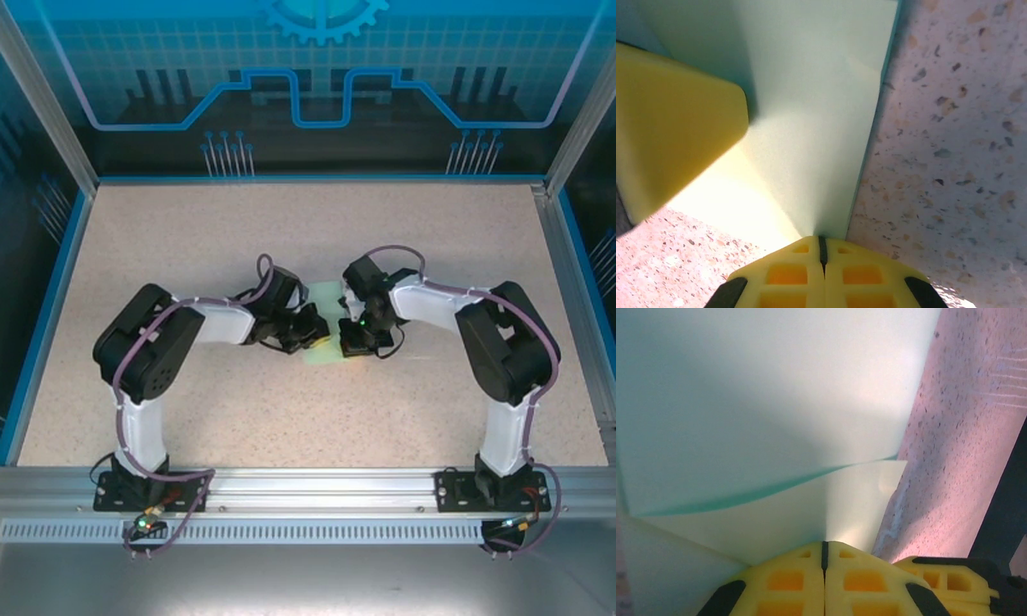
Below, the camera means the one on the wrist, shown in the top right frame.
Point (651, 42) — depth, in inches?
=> about 3.3 inches
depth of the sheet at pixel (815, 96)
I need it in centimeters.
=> about 7.0 centimeters
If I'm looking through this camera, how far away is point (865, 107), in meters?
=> about 0.066 meters
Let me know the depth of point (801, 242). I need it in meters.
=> about 0.083 meters
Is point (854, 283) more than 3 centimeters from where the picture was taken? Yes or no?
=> yes
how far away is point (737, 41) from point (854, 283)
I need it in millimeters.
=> about 76 millimeters
